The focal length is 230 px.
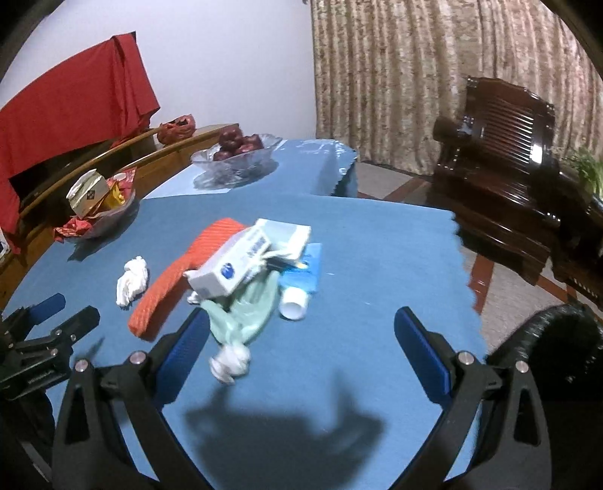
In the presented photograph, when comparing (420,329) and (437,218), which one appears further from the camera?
(437,218)

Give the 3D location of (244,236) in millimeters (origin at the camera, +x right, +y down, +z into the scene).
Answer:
(-68, -12, 268)

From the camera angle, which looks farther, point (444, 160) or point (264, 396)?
point (444, 160)

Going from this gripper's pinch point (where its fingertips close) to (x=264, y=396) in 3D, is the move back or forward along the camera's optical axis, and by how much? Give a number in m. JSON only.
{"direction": "forward", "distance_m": 0.051}

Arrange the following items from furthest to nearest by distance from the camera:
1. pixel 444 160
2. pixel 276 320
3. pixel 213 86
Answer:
pixel 213 86, pixel 444 160, pixel 276 320

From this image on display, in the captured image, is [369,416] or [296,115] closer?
[369,416]

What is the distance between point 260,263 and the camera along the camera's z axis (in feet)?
0.889

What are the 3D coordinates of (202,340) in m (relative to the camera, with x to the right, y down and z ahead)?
(-0.047, 0.044, 0.096)

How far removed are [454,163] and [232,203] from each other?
1.092m

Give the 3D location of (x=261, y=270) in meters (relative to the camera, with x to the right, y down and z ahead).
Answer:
(-0.050, 0.029, 0.275)

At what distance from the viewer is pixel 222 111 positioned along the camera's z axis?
152.6 centimetres

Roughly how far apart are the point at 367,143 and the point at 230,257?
2.146m

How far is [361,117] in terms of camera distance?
1885mm

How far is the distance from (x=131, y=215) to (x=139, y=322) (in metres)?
0.470

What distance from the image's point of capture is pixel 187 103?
1.294 m

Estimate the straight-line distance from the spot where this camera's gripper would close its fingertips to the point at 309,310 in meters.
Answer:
0.133

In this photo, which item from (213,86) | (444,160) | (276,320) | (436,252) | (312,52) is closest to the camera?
(276,320)

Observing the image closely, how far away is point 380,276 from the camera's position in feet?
0.936

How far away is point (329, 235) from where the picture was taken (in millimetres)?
359

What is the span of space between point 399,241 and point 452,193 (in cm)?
91.4

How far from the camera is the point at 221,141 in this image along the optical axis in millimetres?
556

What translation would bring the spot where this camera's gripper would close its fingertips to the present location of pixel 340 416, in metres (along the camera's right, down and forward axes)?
(0.032, 0.111, 0.031)

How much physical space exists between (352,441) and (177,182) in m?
0.810

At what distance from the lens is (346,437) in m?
0.143

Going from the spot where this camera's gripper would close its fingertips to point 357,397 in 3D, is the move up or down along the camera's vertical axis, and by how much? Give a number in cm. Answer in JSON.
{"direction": "down", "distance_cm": 10.0}

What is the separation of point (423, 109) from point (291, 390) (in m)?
2.075

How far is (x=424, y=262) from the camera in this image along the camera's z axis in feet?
0.971
